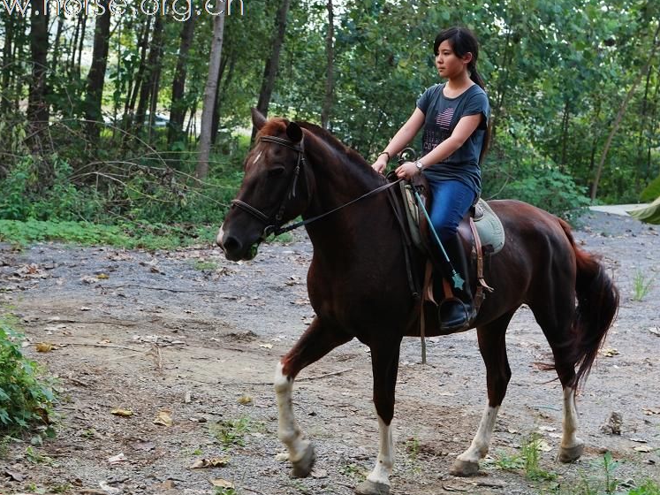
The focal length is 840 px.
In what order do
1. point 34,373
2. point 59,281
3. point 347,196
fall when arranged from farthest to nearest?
point 59,281, point 34,373, point 347,196

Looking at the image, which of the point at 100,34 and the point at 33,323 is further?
the point at 100,34

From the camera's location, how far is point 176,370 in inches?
253

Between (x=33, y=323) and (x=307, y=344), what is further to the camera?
(x=33, y=323)

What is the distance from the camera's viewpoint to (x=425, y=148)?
16.3 ft

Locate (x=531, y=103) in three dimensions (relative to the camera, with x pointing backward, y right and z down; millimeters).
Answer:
(-17690, 4268, -3042)

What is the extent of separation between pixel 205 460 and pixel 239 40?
53.6ft

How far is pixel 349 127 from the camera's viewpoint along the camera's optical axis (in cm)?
1729

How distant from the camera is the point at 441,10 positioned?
1369 centimetres

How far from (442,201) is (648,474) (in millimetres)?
2179

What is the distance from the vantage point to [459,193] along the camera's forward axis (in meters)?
4.74

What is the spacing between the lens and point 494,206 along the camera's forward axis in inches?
216

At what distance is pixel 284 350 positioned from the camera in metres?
7.54

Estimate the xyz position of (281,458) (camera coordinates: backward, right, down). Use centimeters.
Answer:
(-490, -28, 123)

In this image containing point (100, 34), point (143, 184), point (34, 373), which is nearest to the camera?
point (34, 373)

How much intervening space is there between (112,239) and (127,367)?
5.43m

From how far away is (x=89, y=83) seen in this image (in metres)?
16.4

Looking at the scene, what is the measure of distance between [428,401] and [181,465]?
232cm

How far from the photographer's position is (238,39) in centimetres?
1973

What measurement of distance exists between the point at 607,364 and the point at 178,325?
159 inches

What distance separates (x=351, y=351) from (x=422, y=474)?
2761mm

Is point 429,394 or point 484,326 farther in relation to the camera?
point 429,394

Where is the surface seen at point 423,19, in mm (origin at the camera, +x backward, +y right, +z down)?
(-14400, 1614, -3935)
